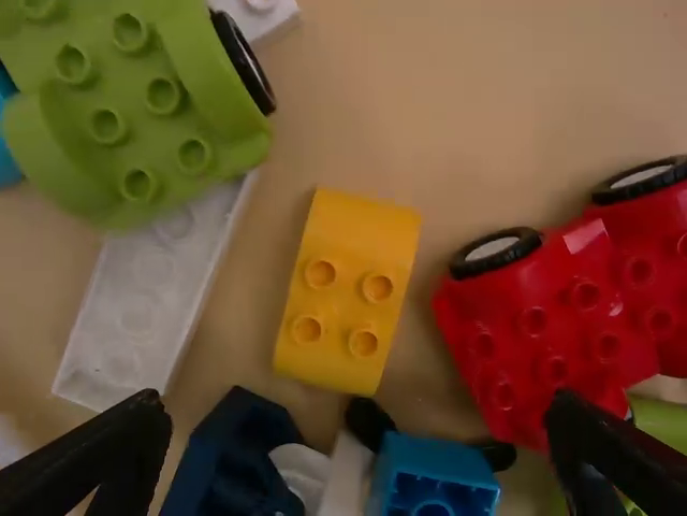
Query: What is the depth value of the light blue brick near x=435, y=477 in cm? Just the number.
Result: 11.3
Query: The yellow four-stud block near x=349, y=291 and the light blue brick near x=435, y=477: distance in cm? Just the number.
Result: 5.5
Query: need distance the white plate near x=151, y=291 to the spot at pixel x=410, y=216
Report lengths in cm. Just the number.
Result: 8.1
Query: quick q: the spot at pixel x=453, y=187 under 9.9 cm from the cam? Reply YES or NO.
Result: NO
